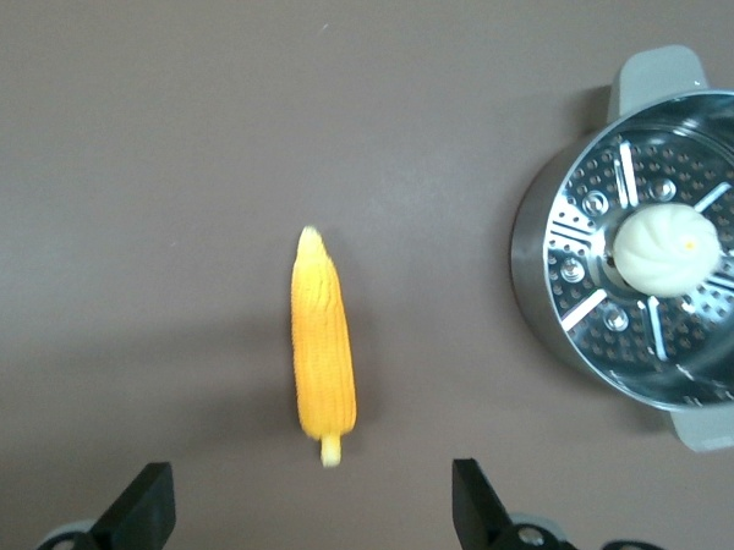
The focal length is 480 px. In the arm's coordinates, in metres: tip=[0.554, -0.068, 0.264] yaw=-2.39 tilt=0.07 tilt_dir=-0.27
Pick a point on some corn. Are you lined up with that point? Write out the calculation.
Corn: pixel (319, 329)
Going straight down, the gripper lands at: (339, 350)
Offset right in the image: about -0.016 m
Offset up in the image: about 0.018 m
Image right, in the arm's axes = (cos(yaw), sin(yaw)) = (cos(-2.39), sin(-2.39)) = (-0.731, -0.683)
Image up, in the arm's axes = (-sin(yaw), cos(yaw)) = (0.683, -0.731)
Move = offset right * image right + offset up * image up = -0.016 * (-0.731, -0.683) + 0.018 * (0.683, -0.731) = (0.024, -0.002) m
Goal = tip + move = (0.554, -0.068) + (0.024, -0.002) = (0.578, -0.070) m
Length of the move = sqrt(0.024^2 + (-0.002)^2) = 0.024 m
Lined up (within 0.02 m)? 0.024 >= 0.02, so no
